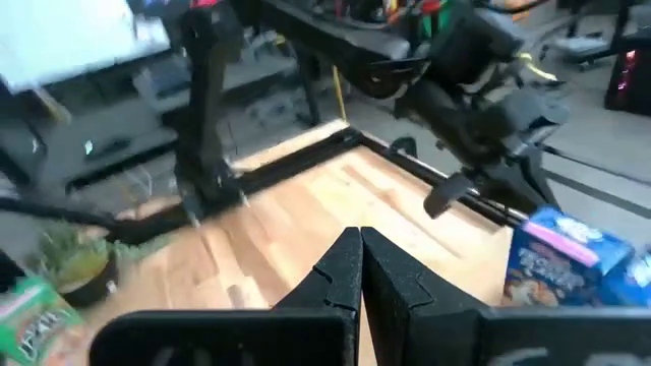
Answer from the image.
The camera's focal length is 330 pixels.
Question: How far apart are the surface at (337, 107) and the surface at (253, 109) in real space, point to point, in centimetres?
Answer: Around 97 cm.

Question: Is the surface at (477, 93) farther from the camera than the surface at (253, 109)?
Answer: Nope.

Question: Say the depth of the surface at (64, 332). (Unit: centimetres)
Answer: Around 45 cm.

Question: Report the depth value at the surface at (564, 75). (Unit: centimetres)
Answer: Around 323 cm.

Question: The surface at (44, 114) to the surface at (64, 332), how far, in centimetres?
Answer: Around 318 cm.

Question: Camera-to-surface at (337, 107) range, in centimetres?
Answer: Around 347 cm.

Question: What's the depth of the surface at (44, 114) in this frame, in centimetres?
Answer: Around 275 cm.

